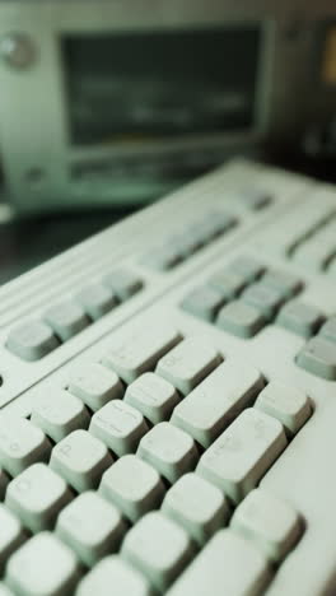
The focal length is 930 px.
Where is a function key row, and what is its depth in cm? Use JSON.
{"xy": [73, 315], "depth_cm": 35.4}
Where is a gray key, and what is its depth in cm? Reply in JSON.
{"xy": [243, 454], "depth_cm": 30.2}
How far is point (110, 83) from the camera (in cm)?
45.7
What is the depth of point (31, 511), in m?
0.285
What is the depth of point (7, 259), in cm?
44.6
